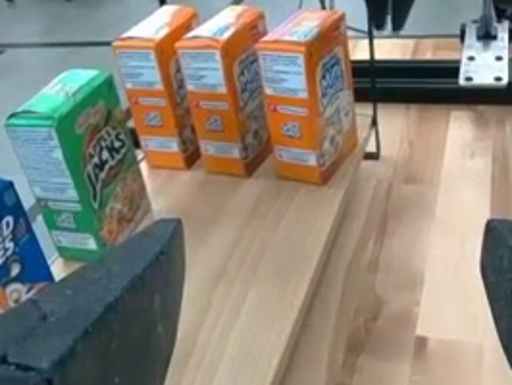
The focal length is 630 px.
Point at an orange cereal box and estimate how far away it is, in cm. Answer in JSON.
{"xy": [216, 47], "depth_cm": 47.1}
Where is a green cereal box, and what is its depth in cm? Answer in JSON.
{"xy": [70, 137], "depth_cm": 40.8}
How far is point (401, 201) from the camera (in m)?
0.544
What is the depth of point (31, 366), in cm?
5.9
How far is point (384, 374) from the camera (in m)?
0.393
